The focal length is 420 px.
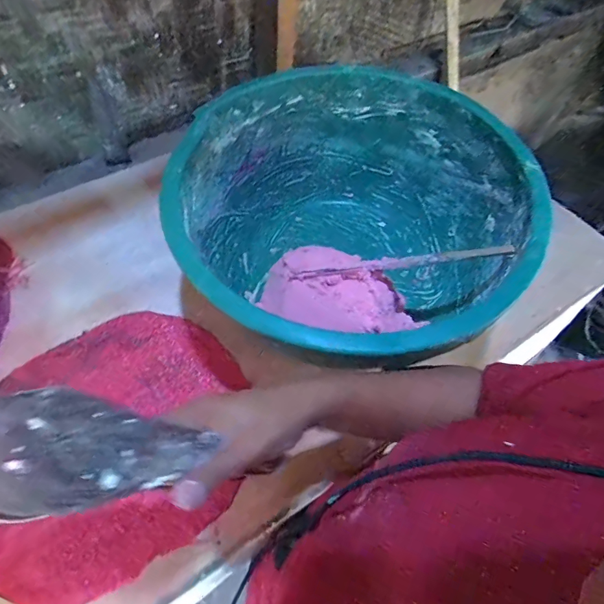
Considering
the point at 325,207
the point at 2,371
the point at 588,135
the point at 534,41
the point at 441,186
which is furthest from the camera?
the point at 588,135

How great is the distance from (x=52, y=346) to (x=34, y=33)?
1.781ft

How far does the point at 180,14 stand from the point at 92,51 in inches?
7.16

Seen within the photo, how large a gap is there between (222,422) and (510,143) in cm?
47.5

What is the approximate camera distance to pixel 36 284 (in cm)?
64.2

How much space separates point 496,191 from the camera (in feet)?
1.853

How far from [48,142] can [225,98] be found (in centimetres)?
48.7

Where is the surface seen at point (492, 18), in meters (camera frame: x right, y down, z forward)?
(0.540, -0.802, 1.199)

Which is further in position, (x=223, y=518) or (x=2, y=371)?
(x=2, y=371)

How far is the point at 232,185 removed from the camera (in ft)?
2.172

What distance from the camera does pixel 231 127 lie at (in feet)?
2.015

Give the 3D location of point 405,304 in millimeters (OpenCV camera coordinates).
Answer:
(152, 4, 623)

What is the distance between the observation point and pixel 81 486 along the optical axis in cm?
22.8

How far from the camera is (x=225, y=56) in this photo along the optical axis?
0.930 m

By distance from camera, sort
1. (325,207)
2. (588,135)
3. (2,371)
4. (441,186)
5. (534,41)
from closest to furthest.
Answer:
(2,371)
(441,186)
(325,207)
(534,41)
(588,135)

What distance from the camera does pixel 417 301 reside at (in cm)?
63.6

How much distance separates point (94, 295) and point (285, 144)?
1.253 ft

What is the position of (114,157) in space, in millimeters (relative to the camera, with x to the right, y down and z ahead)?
(-402, -309, 907)

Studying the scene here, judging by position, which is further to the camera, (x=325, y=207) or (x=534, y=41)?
(x=534, y=41)

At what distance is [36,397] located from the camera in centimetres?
23.6

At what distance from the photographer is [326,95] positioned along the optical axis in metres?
0.637

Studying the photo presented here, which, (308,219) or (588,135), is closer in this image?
(308,219)

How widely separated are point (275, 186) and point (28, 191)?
56.3 centimetres
